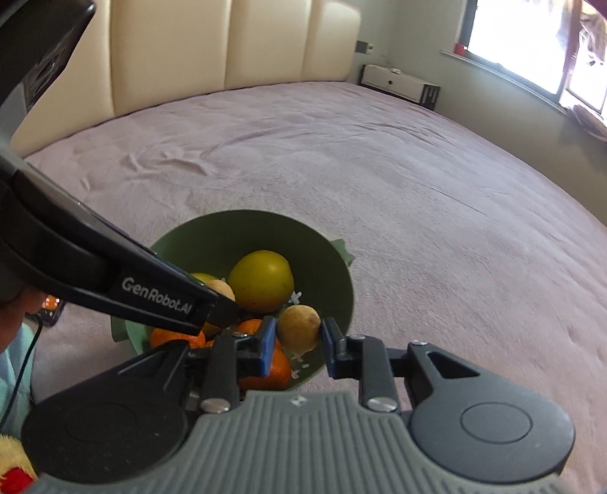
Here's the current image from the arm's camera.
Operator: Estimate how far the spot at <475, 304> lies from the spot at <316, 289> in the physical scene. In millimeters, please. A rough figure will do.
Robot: ~236 mm
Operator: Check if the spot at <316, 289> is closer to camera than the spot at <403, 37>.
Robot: yes
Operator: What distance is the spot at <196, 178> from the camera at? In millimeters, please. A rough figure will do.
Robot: ~470 mm
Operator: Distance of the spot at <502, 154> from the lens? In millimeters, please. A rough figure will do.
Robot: ~998 mm
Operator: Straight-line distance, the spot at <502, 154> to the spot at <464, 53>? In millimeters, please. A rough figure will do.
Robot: ~1156 mm
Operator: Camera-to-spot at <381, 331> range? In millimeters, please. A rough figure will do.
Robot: ~298 mm
